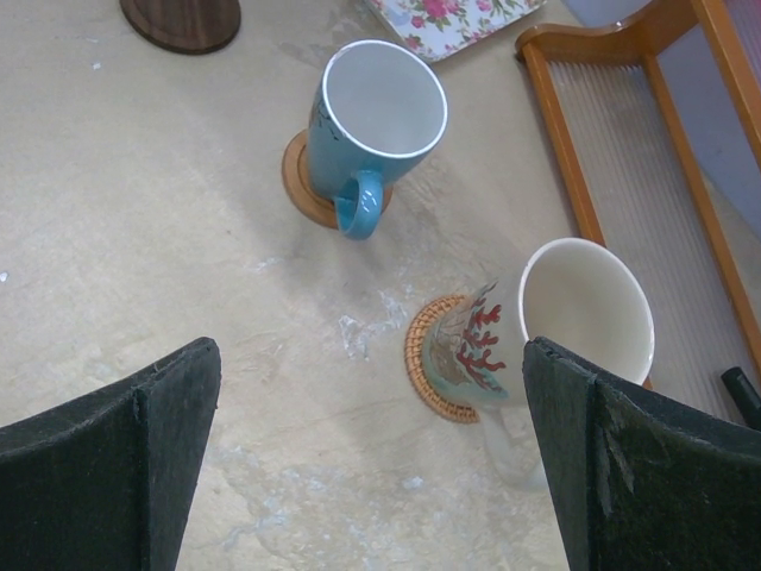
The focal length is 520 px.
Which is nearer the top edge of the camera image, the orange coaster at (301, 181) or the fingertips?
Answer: the orange coaster at (301, 181)
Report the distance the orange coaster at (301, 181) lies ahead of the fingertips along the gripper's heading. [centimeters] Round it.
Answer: 23
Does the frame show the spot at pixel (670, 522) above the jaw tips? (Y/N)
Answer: N
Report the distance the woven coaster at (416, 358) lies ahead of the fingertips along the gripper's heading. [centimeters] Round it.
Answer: 12
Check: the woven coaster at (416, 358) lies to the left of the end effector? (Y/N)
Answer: N
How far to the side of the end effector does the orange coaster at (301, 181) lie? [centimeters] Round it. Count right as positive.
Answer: -6
